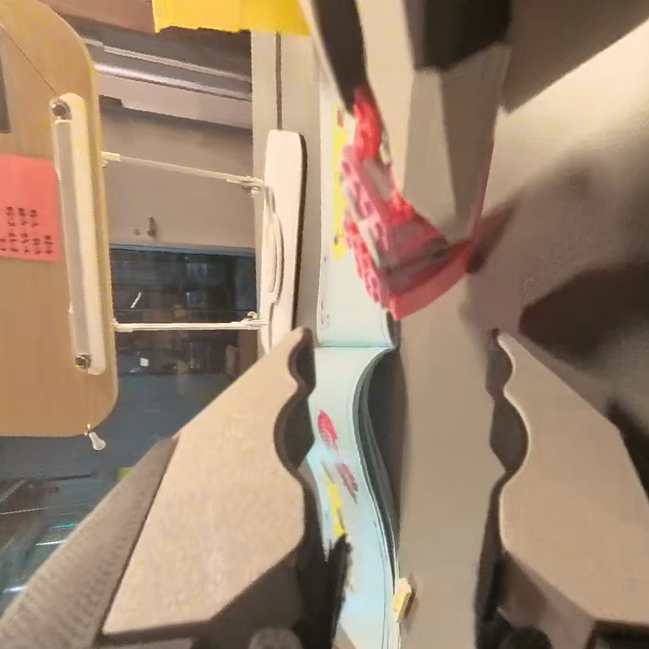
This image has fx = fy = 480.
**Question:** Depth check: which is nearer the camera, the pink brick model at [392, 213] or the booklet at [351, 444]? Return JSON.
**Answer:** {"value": "pink brick model"}

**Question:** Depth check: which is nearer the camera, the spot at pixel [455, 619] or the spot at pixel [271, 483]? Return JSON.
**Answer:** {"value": "spot at pixel [271, 483]"}

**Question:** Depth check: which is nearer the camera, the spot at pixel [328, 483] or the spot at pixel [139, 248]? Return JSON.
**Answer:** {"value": "spot at pixel [328, 483]"}

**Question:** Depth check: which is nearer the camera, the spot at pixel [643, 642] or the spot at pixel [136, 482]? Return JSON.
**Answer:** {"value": "spot at pixel [643, 642]"}

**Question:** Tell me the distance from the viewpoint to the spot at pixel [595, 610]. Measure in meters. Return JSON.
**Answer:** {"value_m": 0.054}

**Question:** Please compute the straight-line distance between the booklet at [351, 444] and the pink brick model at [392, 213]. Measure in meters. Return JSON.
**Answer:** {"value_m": 0.133}

